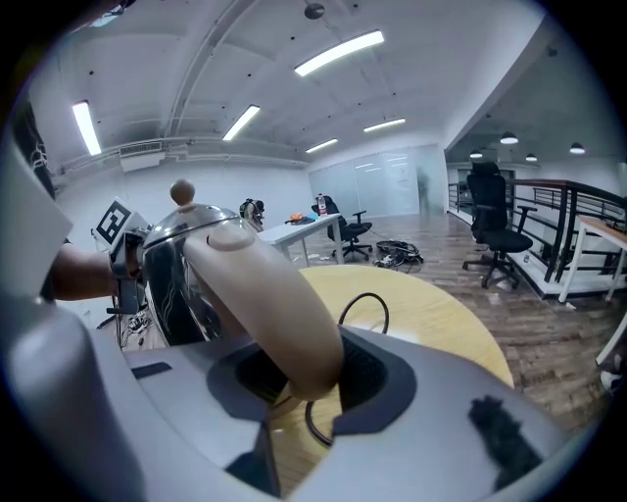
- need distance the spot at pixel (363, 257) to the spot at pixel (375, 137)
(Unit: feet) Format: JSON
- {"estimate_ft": 14.2}
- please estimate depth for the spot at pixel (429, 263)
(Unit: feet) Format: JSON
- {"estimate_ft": 4.7}
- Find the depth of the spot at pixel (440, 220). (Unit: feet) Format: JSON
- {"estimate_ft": 9.9}
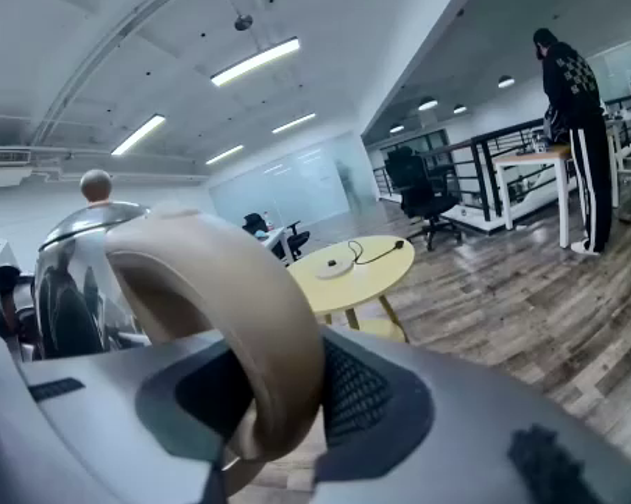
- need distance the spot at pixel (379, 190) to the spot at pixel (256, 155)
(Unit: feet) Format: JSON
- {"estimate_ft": 11.8}
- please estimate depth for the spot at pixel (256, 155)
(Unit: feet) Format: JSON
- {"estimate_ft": 17.6}
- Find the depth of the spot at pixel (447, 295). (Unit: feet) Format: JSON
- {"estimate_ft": 4.5}
